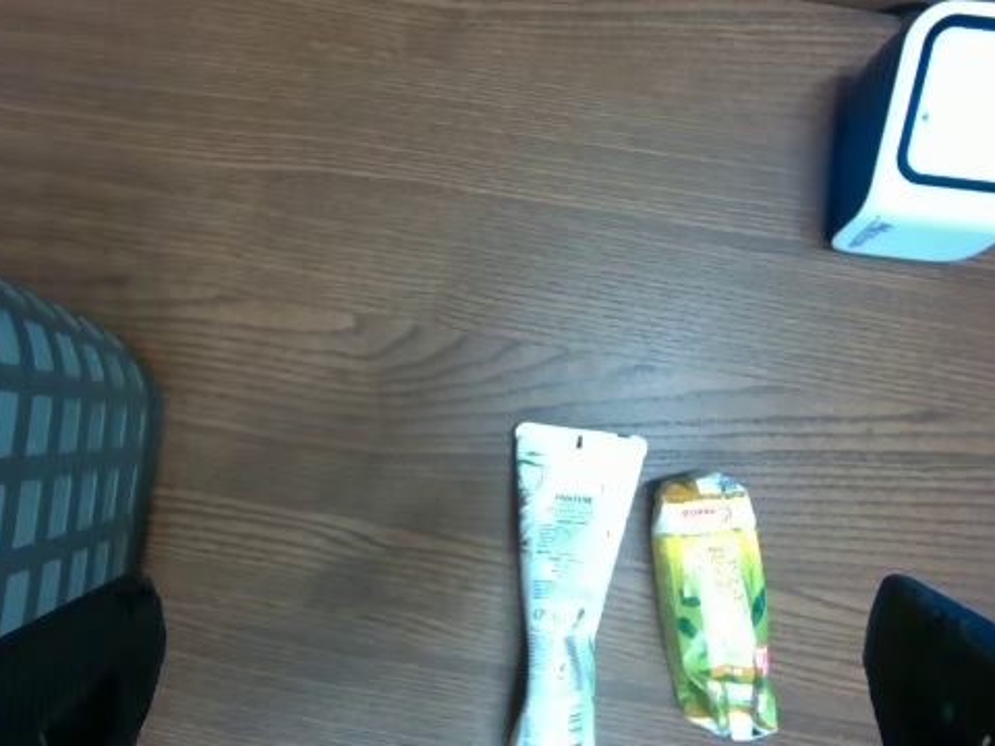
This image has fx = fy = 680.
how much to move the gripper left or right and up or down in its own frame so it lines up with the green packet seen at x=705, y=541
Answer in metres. Right: 0.11m, down: 0.17m
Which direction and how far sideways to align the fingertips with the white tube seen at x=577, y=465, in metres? Right: 0.04m
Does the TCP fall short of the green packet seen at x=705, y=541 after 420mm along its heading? No
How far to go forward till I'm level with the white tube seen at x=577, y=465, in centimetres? About 26cm
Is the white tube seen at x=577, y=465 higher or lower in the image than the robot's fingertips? Higher
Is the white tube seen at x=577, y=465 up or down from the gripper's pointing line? Down
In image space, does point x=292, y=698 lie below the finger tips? Yes
